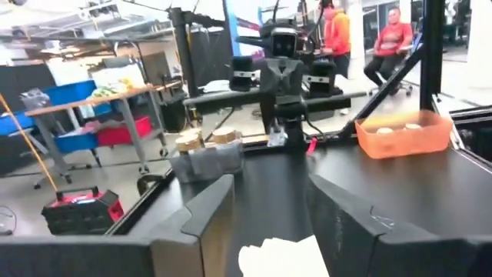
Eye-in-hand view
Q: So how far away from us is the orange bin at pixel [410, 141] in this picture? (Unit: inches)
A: Its depth is about 22.3 in.
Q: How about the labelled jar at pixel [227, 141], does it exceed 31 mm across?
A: Yes
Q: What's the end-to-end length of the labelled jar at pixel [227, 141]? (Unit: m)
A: I'd say 0.124 m.
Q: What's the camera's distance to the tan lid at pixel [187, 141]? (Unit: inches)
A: About 25.3 in from the camera.
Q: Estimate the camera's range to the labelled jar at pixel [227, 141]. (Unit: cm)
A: Roughly 63.3 cm from the viewpoint.
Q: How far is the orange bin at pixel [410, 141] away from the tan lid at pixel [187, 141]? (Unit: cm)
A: Roughly 53.5 cm.
